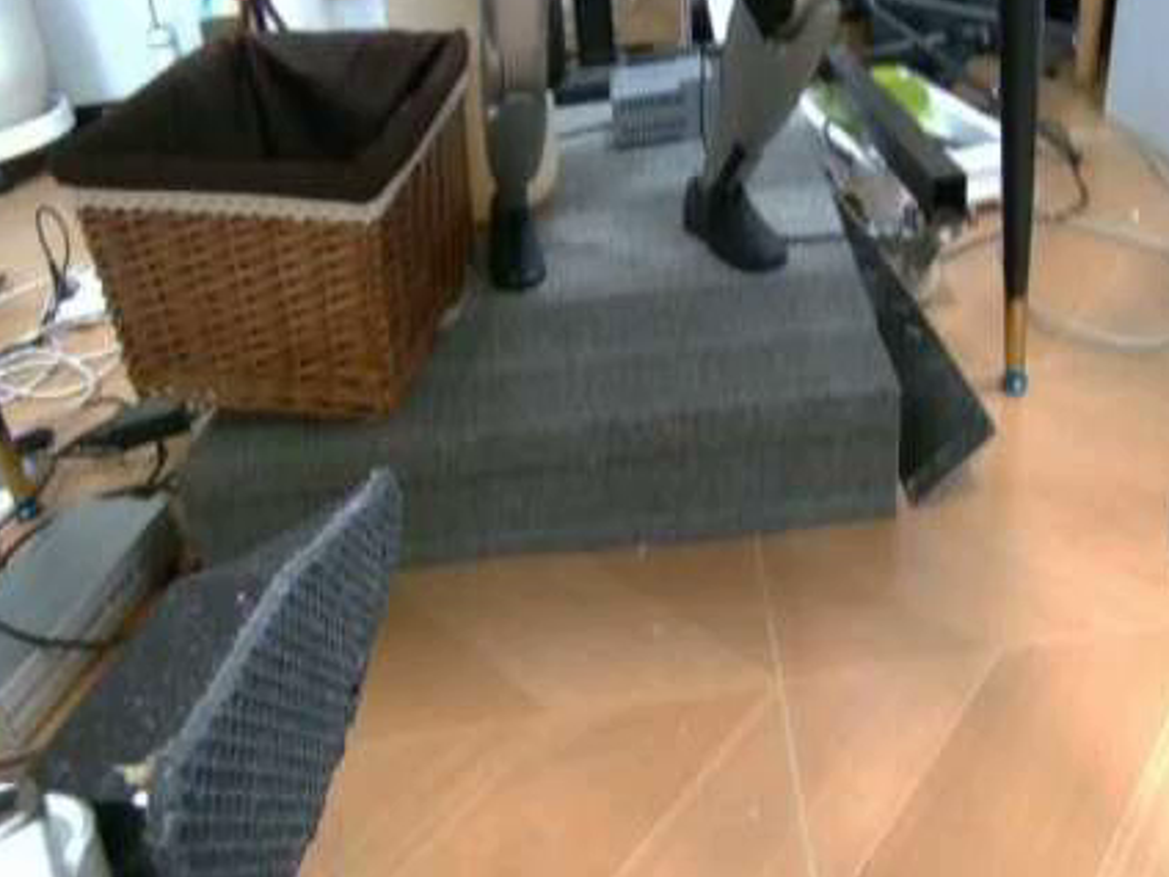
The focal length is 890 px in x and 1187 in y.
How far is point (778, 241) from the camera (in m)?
1.169
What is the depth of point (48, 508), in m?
1.155
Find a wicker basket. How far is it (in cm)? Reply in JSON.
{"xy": [252, 304], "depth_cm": 92.8}
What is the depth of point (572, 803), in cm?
74.9
